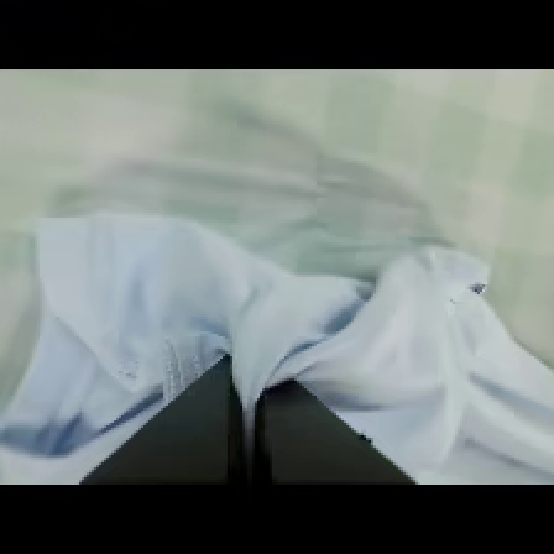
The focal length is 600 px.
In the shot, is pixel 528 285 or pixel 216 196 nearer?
pixel 216 196

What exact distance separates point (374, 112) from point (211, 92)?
94mm

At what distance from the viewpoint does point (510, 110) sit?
1.182 ft

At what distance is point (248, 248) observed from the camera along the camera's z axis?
0.30 metres

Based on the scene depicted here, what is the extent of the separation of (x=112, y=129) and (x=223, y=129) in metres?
0.05

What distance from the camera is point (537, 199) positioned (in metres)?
0.39

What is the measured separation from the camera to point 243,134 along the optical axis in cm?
28.3

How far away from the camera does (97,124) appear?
250mm

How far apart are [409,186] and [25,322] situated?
0.22m

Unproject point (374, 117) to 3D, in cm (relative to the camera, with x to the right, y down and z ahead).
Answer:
(6.2, -9.0, 31.6)

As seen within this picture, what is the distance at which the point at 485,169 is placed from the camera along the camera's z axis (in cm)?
36.4

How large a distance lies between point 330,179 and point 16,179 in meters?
0.15

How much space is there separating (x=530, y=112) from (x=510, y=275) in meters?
0.11

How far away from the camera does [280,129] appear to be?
0.957 feet

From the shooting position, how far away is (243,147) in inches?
11.19

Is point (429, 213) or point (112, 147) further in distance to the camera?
point (429, 213)

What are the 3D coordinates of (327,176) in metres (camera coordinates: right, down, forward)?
(0.036, -0.057, 0.311)

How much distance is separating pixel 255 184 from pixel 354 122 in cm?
6.6

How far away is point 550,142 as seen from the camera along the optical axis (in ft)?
1.26

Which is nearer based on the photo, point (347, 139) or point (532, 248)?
point (347, 139)

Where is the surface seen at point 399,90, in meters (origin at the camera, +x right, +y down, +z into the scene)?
(0.076, -0.106, 0.319)
